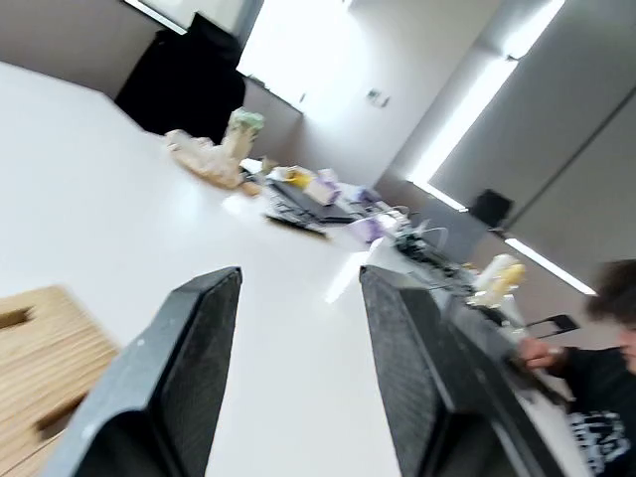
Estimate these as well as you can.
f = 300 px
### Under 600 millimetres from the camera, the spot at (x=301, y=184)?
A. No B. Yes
A.

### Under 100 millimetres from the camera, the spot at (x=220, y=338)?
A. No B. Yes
B.

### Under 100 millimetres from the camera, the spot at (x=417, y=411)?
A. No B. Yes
B.

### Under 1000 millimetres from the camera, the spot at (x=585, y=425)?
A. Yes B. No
A.

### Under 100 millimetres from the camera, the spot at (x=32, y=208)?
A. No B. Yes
A.

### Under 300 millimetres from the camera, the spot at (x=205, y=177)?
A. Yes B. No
B.

